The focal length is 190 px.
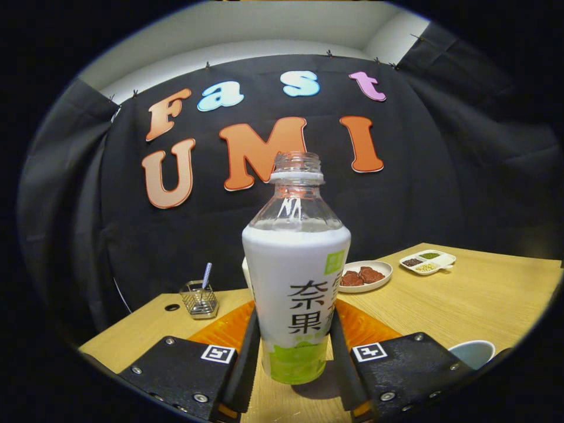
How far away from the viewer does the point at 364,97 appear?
2.478ft

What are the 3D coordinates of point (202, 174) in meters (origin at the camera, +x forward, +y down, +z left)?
(0.672, -0.162, 0.298)

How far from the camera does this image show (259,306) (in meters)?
0.098

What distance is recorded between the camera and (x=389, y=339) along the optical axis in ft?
0.220

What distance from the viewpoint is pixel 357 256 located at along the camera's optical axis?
0.687 metres

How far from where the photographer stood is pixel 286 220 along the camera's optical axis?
3.51 inches

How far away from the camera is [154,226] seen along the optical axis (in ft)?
2.159

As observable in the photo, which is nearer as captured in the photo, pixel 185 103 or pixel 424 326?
pixel 424 326

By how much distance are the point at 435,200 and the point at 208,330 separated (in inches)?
40.99

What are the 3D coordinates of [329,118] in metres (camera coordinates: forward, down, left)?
(0.718, -0.461, -0.197)

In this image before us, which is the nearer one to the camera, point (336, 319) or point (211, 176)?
point (336, 319)

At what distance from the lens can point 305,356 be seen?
9.6 cm

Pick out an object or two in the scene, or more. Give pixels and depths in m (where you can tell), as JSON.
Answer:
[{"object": "orange coaster", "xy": [218, 332], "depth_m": 0.087}, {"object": "wooden table", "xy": [478, 300]}, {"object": "small wire holder", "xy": [199, 300]}, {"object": "uncapped clear bottle", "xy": [295, 282]}, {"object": "pale cup", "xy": [473, 352]}]

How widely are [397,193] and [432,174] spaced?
291mm

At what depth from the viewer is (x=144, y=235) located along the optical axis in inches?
25.74

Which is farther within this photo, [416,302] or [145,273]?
[145,273]

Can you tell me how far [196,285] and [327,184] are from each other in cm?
58.1

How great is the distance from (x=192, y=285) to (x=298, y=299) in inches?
18.91
